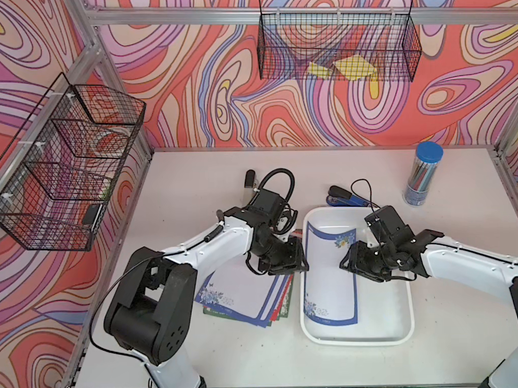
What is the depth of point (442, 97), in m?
1.128
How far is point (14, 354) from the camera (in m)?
0.706
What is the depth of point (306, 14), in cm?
89.3
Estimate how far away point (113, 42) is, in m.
0.973
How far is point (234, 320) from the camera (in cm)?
87.1
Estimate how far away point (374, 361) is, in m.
0.817
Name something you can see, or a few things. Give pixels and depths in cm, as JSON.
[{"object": "yellow sticky note large", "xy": [354, 67], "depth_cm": 92.5}, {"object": "blue lid pen tube", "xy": [429, 156], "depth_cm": 94.4}, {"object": "yellow sticky note small", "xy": [323, 73], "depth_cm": 85.0}]
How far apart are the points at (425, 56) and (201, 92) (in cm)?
65.1
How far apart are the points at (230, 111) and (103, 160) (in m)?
0.422
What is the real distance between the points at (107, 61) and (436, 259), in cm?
94.3
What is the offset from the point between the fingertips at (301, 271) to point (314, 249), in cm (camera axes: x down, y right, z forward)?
-3.6, 3.2, 9.4
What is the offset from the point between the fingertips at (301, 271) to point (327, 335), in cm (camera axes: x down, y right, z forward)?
14.3, 6.1, -2.4
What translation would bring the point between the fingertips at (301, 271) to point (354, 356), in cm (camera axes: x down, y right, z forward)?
17.5, 11.8, -6.5
